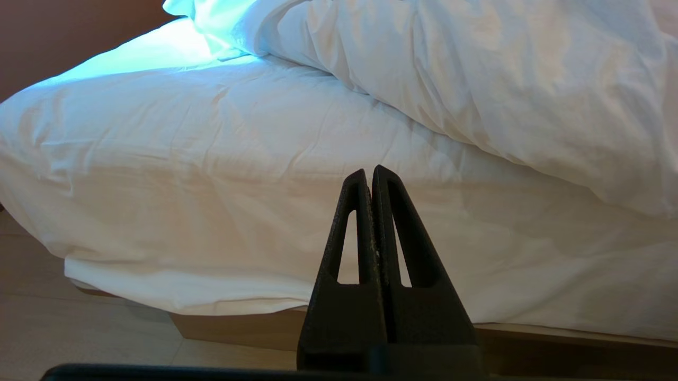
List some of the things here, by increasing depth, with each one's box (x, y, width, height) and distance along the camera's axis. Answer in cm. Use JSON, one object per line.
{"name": "white duvet", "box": [165, 0, 513, 217], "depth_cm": 26.2}
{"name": "bed", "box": [0, 18, 678, 323], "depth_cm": 42.9}

